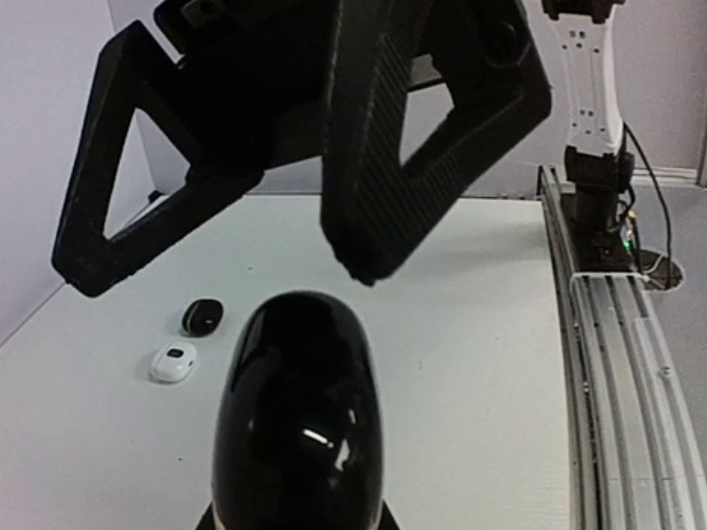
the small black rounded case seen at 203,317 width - 4.7 cm
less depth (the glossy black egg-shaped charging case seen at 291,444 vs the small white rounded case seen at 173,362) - the glossy black egg-shaped charging case
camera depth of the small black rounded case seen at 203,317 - 60.2 cm
